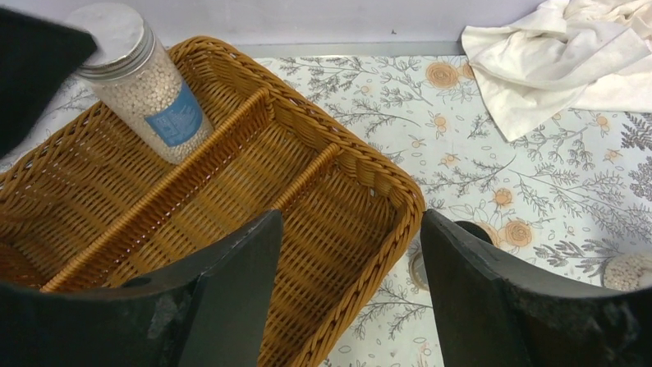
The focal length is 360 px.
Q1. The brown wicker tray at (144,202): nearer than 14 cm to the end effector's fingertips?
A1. No

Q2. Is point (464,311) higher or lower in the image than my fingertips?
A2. Lower

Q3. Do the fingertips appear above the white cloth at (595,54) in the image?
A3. No

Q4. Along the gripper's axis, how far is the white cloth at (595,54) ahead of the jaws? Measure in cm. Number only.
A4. 22.1

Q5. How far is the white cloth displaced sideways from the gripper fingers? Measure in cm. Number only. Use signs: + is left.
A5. -23.3

